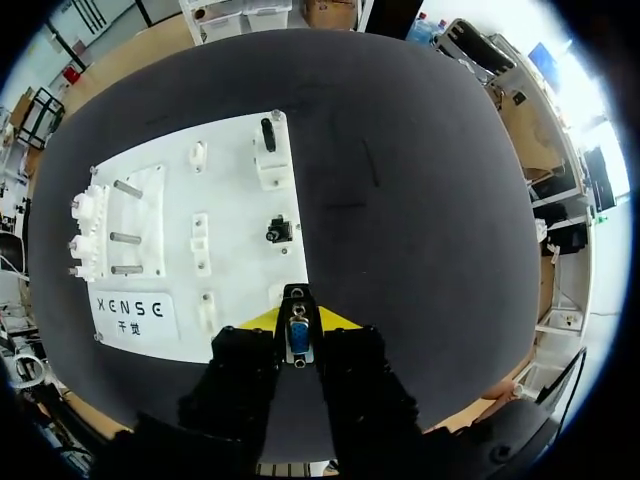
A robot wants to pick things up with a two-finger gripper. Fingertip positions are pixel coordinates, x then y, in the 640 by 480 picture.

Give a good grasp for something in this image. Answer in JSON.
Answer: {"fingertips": [[185, 155], [214, 151]]}

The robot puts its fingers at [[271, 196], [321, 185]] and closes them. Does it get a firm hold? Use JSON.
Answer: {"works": false, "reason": "misses"}

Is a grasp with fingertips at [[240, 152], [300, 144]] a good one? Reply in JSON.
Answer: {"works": true}

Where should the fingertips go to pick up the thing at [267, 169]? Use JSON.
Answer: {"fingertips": [[249, 151], [291, 143]]}

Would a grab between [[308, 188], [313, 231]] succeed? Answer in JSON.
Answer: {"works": false, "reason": "misses"}

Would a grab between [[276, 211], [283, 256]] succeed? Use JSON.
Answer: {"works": true}

